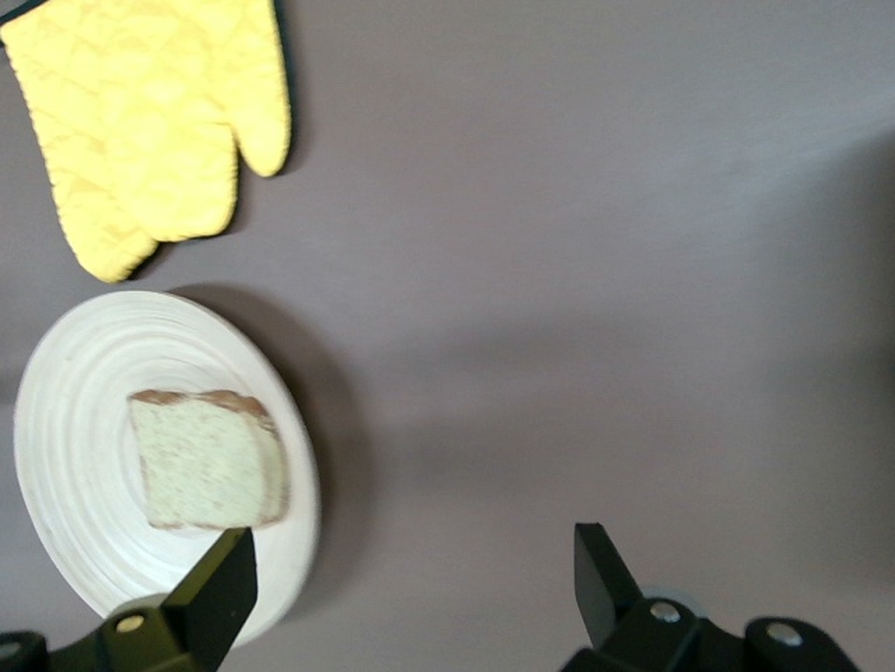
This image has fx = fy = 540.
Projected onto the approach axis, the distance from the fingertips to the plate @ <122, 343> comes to 0.280 meters.
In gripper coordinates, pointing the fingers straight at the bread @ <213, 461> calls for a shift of 0.170 meters left and 0.064 meters down.
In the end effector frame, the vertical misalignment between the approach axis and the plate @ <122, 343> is 0.023 meters up.
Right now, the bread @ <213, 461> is 0.307 meters from the gripper tips.
